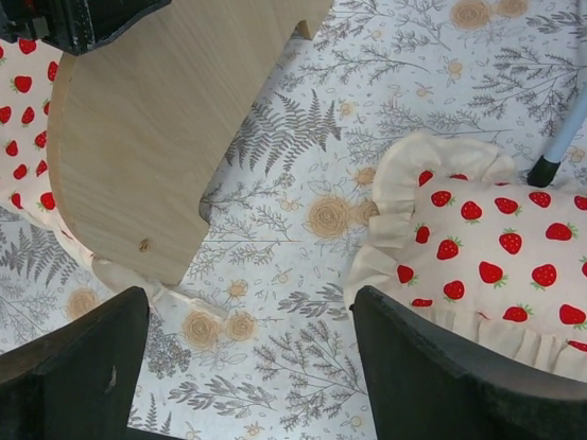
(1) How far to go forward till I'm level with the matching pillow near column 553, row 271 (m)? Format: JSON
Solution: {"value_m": 0.119}
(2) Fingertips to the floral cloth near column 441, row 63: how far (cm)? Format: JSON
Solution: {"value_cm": 43.2}
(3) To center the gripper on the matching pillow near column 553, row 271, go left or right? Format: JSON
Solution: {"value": "right"}
